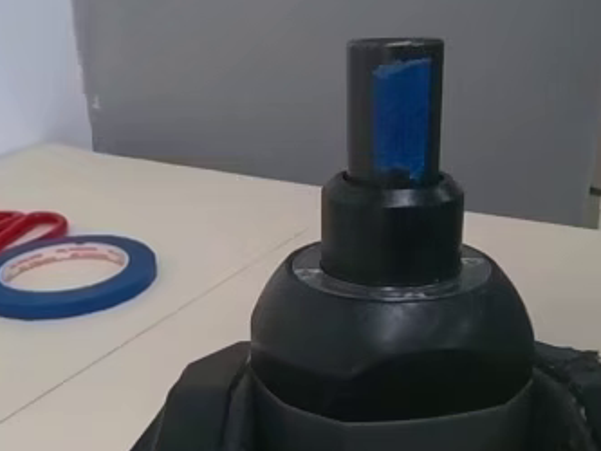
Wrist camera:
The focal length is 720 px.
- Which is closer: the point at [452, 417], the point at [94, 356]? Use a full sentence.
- Comparing how far the point at [452, 417] and the point at [94, 356] are from the camera, the nearer is the point at [452, 417].
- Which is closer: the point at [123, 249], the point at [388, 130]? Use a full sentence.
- Comparing how far the point at [123, 249] and the point at [388, 130] are from the camera, the nearer is the point at [388, 130].
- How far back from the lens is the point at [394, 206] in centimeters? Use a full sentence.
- The distance between the lens and the point at [394, 206] is 7.4 centimetres.
